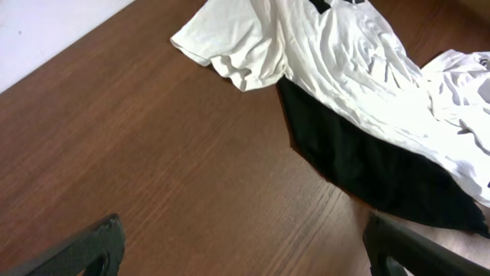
Between saying the T-shirt at pixel column 331, row 46 is on the photo's right and saying it is on the photo's left, which is accurate, the second or the first? -> the first
Which way should the black garment at pixel column 388, row 175 be pushed to move it toward the middle of the photo, right or left? -> left
Would the T-shirt at pixel column 331, row 46 be cut away before the middle if you cropped the photo bit by bit from its left side? -> no
